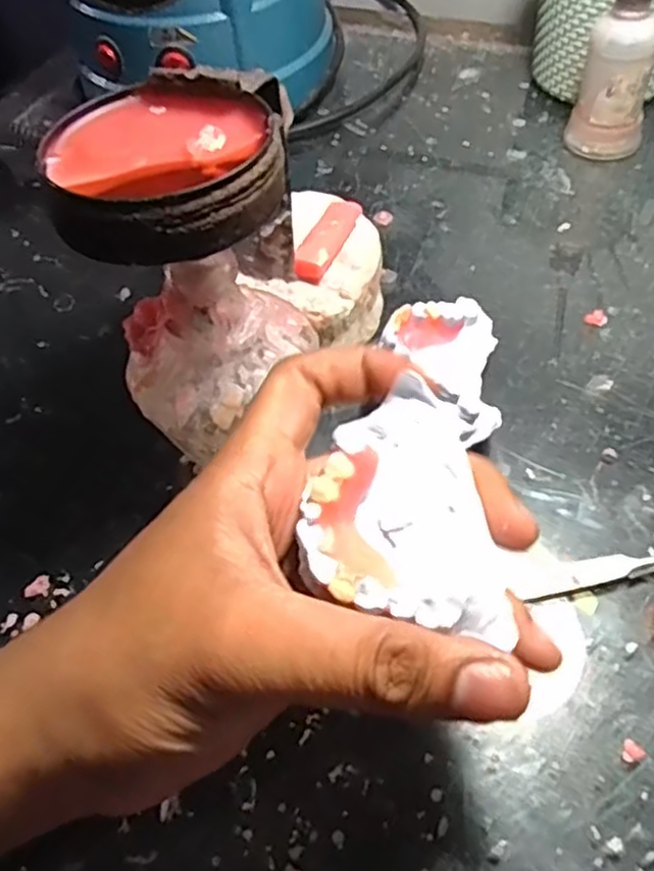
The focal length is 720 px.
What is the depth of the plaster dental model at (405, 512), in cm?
18.9
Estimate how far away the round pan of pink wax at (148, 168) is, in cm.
22.7
